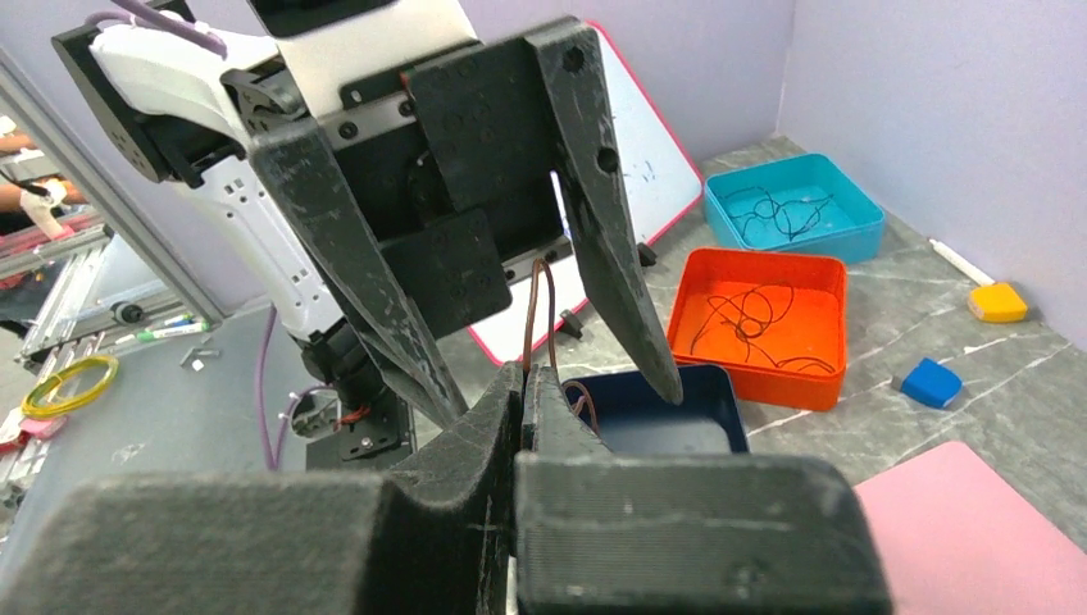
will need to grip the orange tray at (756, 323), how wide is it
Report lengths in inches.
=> 7.7 inches
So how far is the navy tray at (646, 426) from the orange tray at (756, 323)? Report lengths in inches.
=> 7.7 inches
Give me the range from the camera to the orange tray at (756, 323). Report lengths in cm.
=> 67.8 centimetres
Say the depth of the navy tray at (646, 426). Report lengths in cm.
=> 61.0 centimetres
